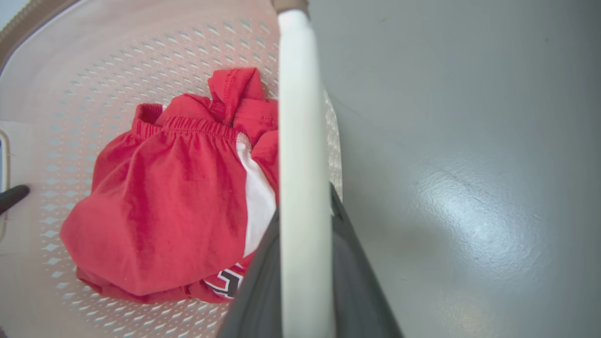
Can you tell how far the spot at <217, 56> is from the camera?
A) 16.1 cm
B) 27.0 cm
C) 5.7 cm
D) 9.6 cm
A) 16.1 cm
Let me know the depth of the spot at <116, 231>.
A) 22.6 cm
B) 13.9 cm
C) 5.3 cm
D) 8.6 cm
B) 13.9 cm
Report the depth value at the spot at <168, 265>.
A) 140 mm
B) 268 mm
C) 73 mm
A) 140 mm
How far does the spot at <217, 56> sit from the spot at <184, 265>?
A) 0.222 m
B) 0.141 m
B) 0.141 m
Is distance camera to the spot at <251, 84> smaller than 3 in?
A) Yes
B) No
B) No
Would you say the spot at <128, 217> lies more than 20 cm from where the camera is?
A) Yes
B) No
B) No
